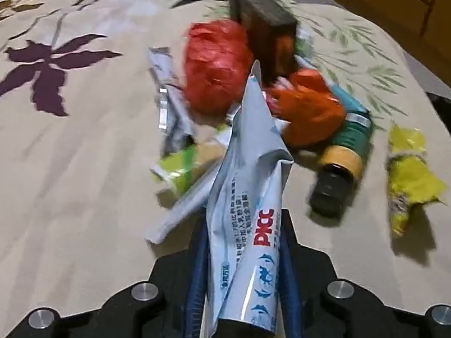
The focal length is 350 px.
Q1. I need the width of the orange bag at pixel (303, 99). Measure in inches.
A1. 1.3 inches

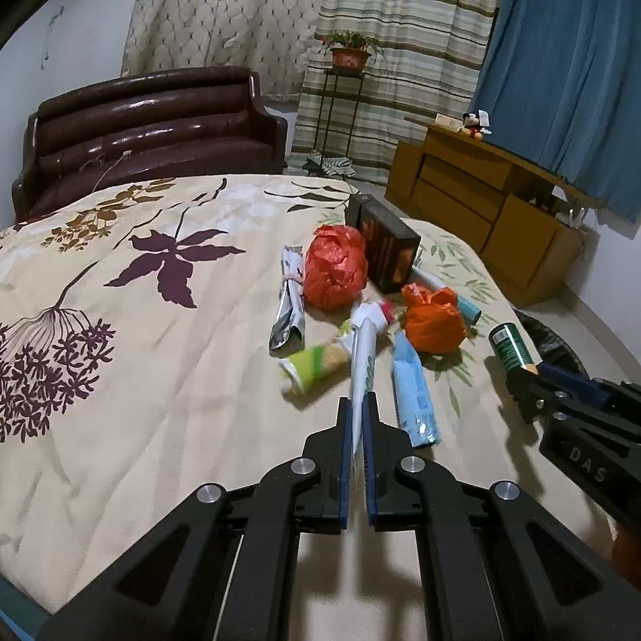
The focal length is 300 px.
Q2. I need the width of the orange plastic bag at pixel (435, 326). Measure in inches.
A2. 1.4 inches

